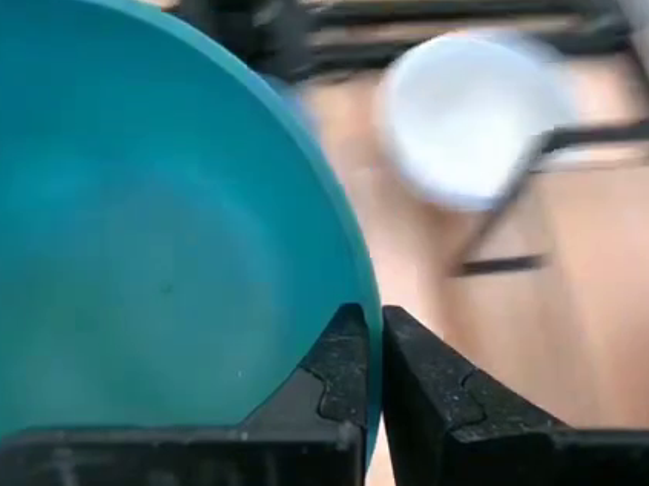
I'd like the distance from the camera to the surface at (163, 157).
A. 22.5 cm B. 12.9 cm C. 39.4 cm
B. 12.9 cm
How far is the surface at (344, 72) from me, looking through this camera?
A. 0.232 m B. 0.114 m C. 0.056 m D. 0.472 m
D. 0.472 m
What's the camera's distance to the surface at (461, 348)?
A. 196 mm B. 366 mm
B. 366 mm
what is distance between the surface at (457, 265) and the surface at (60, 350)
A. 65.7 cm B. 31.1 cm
B. 31.1 cm
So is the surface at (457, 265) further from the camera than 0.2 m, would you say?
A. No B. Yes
B. Yes
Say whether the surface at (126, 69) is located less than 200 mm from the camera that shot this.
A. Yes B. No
A. Yes
